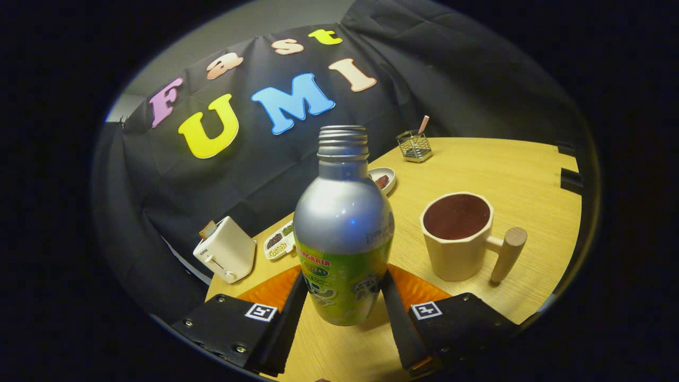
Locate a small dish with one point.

(383, 179)

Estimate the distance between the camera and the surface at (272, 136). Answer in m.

0.655

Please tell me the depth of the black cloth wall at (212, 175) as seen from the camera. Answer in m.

0.583

